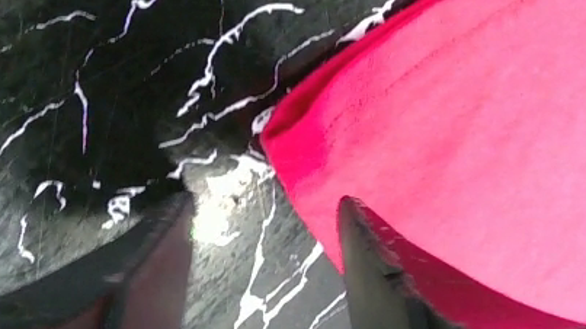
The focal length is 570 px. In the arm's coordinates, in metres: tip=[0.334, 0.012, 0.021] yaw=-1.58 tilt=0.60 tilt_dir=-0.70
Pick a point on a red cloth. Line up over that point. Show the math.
Red cloth: pixel (535, 120)
Where the gripper would land: (248, 193)
Offset right in the image: about 0.102 m
Offset up in the image: about 0.009 m
Image right, in the arm's axes = (cos(yaw), sin(yaw)) = (cos(-1.58), sin(-1.58)) = (-0.009, -1.000)
Image up, in the arm's axes = (-sin(yaw), cos(yaw)) = (1.000, -0.009)
Move = offset right * image right + offset up * image up = 0.102 * (-0.009, -1.000) + 0.009 * (1.000, -0.009) = (0.008, -0.102) m
New position = tip + move = (0.334, 0.012) + (0.008, -0.102) = (0.342, -0.090) m
Distance to move = sqrt(0.008^2 + (-0.102)^2) = 0.102 m
Lined up already (within 0.02 m)? 0.102 >= 0.02, so no
